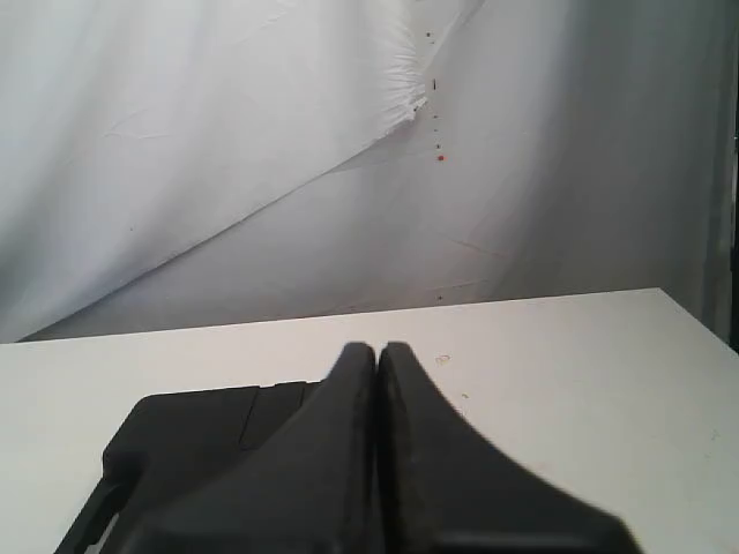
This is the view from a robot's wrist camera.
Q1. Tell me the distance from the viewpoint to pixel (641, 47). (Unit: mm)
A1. 848 mm.

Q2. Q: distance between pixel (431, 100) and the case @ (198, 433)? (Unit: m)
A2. I'd say 0.622 m.

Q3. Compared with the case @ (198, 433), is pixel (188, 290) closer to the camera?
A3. no

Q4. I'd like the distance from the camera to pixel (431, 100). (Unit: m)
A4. I'd say 0.874 m.

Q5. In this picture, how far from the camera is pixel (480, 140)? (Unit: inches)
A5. It's about 35.2 in away.

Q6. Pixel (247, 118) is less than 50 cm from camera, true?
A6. no

